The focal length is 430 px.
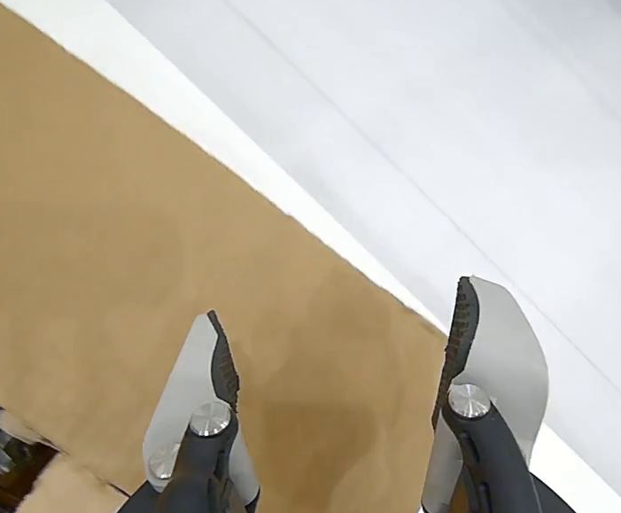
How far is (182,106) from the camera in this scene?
15.34 inches

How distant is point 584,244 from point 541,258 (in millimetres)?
187

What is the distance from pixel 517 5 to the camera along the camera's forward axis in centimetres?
158.7

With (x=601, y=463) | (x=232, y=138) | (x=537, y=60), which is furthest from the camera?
(x=537, y=60)

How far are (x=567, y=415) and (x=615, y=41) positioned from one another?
1.554m

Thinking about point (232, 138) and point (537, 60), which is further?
point (537, 60)

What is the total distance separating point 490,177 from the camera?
1.277 meters

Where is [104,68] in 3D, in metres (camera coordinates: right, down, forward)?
(-0.168, -0.148, 0.389)

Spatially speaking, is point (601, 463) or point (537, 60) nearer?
point (601, 463)

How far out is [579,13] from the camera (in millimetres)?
1647

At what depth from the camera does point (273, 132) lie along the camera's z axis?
3.973 ft

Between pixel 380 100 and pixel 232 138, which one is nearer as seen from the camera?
pixel 232 138

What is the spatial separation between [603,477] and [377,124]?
1.181 meters

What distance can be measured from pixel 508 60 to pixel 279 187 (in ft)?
4.741

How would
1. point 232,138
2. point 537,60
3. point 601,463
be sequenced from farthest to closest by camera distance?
point 537,60
point 601,463
point 232,138

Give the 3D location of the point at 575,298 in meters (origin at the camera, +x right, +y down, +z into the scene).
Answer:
(0.778, 0.129, 1.177)

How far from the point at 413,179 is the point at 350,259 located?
918mm

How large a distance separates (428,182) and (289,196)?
0.934 m

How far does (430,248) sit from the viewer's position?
115.5 cm

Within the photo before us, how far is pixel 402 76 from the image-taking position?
1359mm

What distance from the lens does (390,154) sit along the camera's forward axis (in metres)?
1.244

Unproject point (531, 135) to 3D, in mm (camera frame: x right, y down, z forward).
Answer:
(710, -399, 1373)

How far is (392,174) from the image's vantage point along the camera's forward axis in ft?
4.009
